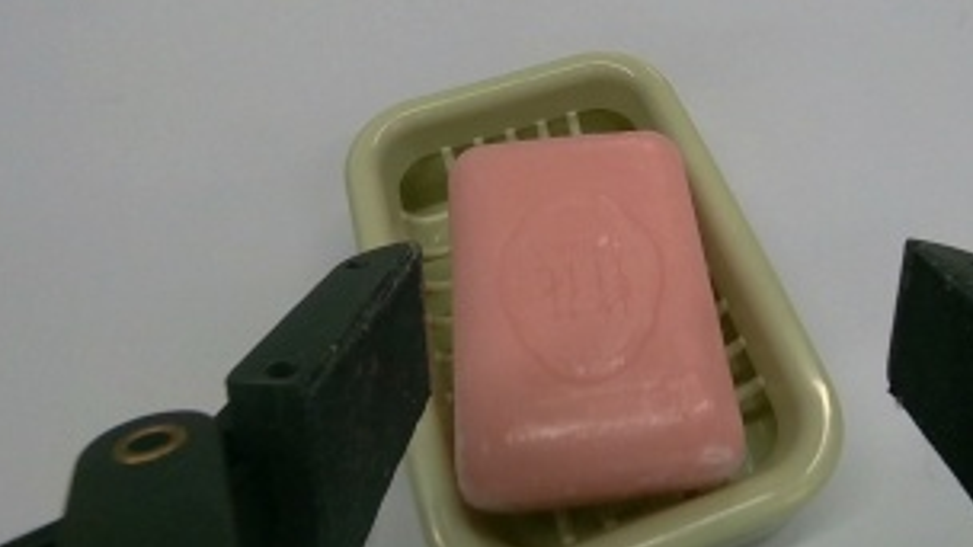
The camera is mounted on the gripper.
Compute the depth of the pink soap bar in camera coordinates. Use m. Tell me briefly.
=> 0.124 m from the camera.
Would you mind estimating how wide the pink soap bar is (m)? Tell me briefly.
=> 0.050 m or so.
